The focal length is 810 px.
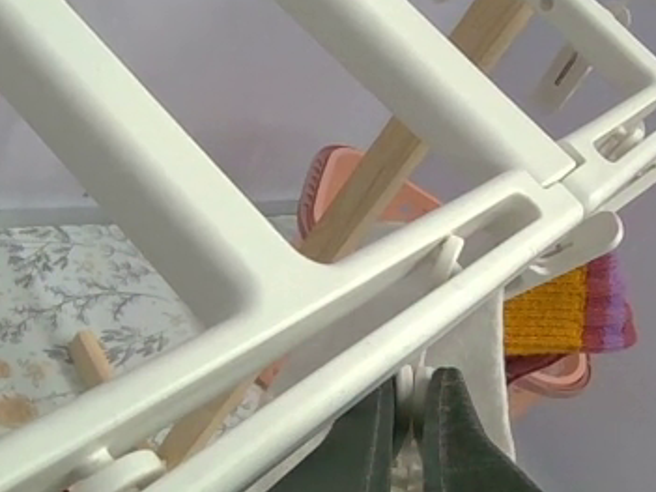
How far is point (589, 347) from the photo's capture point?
29.0 cm

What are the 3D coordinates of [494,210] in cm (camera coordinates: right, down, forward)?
(3.5, -0.7, 16.7)

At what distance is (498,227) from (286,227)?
0.787 m

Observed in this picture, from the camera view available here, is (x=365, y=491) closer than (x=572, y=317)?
Yes

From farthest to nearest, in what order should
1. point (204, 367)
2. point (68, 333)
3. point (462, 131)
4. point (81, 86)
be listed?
point (68, 333) → point (462, 131) → point (81, 86) → point (204, 367)

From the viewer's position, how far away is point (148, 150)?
0.142 metres

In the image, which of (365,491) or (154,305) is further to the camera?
(154,305)

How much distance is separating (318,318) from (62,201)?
688 mm

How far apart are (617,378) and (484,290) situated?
74.5cm

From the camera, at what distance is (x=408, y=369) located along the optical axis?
134 mm

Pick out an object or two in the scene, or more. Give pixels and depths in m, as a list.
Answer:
- white clip (410, 376): 0.133 m

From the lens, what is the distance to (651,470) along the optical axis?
804 millimetres

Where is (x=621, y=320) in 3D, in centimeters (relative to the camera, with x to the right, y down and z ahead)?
(11.3, 2.9, 29.6)

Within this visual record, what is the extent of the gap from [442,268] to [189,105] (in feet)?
2.149

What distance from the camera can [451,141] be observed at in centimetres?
18.4

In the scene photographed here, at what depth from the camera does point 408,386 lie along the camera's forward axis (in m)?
0.129

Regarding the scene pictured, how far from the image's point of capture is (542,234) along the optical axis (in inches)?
6.38

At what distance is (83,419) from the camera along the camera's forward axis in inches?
4.10
